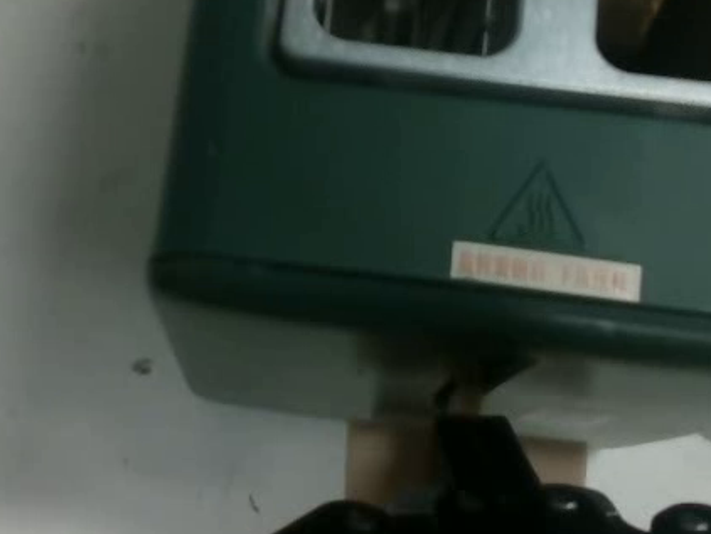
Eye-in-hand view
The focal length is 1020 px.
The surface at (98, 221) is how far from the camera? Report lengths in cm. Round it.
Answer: 32 centimeters.
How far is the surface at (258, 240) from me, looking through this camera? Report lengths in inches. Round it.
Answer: 6 inches.
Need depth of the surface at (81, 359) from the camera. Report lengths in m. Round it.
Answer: 0.31 meters.
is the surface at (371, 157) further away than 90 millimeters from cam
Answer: Yes.
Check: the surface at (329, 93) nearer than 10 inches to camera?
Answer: Yes.
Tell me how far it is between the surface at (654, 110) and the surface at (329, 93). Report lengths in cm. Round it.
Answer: 5 centimeters.
